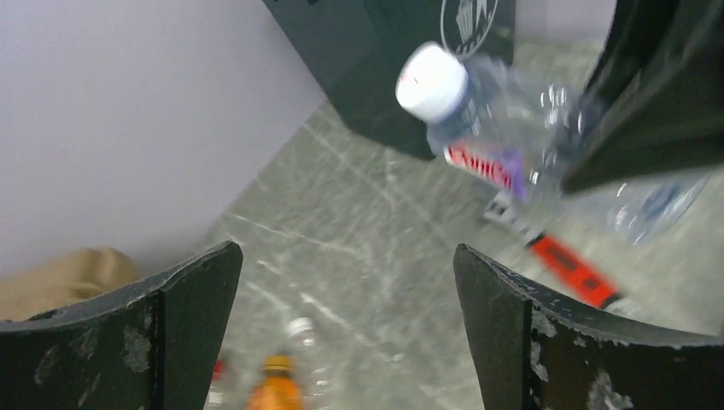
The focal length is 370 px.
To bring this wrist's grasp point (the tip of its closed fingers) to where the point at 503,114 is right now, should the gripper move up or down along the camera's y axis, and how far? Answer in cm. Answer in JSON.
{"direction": "up", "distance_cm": 6.3}

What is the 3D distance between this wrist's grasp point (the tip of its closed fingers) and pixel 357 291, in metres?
0.382

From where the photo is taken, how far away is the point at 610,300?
39.0 centimetres

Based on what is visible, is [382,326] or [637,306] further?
[382,326]

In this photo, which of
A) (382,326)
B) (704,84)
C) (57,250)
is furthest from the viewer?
(57,250)

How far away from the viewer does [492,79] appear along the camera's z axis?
0.180m

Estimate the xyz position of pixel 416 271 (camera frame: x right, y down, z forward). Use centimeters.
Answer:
(7.5, 8.7, 50.3)

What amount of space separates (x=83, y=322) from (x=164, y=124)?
0.605m

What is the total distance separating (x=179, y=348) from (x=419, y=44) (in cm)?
41.7

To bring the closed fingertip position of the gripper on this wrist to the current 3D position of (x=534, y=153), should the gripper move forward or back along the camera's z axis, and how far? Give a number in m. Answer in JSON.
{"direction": "forward", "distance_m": 0.045}

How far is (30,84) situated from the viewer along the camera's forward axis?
462 mm

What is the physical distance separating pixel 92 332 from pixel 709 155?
25.3cm

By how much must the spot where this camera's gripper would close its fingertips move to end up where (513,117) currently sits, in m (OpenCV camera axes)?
(0.082, -0.062, 0.033)

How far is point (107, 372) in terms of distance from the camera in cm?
7.1

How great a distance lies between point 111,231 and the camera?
590 mm

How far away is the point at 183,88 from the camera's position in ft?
1.942

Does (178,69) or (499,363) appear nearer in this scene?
(499,363)

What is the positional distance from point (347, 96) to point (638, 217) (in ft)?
1.492

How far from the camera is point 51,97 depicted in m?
0.481

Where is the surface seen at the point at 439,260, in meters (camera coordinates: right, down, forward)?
(0.106, 0.071, 0.499)

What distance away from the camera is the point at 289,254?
600 millimetres

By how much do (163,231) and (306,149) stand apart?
0.301 m

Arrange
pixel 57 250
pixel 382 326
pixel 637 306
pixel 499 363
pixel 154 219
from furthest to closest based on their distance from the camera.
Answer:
pixel 154 219 → pixel 57 250 → pixel 382 326 → pixel 637 306 → pixel 499 363

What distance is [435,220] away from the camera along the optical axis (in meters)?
0.534

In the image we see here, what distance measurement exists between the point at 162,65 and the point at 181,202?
23.0cm

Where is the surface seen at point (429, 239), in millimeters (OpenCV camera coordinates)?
(97, 46, 522)

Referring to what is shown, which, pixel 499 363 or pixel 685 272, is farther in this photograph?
pixel 685 272
